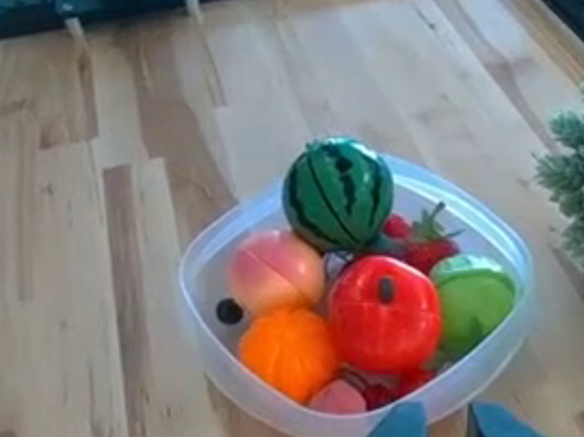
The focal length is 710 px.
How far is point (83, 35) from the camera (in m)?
0.67
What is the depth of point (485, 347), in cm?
37.3
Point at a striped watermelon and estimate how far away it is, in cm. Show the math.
Position in the image: (338, 193)
Endpoints: (336, 137), (340, 256)
Span in the image = √((340 - 336)² + (256 - 137)²) = 119 px
Real span ≈ 6.8 cm
Depth = focal length · real span / span in the image = 710 · 6.8 / 119 = 40.6 cm
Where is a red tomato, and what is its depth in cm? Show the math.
Position in the image: (383, 310)
Endpoints: (382, 256), (382, 375)
Span in the image = 375 - 256 = 119 px
Real span ≈ 6.3 cm
Depth = focal length · real span / span in the image = 710 · 6.3 / 119 = 37.6 cm
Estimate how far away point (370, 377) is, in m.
0.39
